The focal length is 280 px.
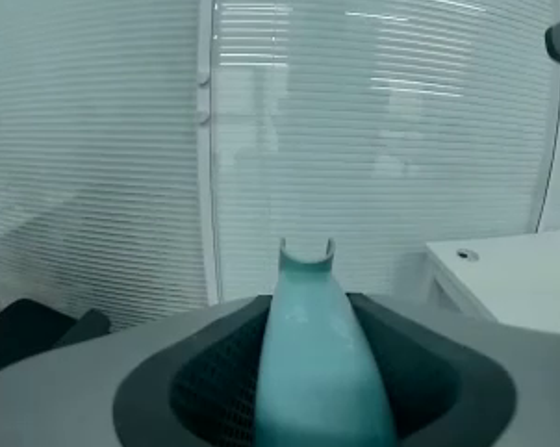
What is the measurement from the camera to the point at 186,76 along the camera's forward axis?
615mm

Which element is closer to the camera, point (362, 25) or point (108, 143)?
point (362, 25)

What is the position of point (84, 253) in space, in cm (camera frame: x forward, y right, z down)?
(84.3, -63.7, 11.9)

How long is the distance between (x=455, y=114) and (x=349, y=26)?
14.78 inches

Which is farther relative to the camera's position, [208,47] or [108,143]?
[108,143]

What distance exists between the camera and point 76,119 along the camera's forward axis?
0.663m

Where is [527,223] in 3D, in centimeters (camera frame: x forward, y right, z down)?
(76.6, 84.2, 4.0)

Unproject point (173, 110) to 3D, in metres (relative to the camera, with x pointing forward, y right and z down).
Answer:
(0.651, -0.277, -0.278)

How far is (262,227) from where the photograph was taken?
30.95 inches

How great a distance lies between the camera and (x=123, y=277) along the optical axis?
876 mm

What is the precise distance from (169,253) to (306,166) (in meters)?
0.480

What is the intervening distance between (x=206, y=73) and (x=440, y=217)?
30.10 inches

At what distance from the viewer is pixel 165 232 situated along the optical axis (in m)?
0.799

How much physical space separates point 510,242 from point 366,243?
474mm

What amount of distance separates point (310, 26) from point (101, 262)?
0.939m

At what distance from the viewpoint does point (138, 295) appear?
90.6 centimetres

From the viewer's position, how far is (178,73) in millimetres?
612

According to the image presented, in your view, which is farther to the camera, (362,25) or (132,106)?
(132,106)

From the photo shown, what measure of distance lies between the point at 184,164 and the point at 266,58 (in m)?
0.344

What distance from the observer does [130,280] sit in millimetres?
882

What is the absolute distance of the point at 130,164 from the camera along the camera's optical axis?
71.4cm
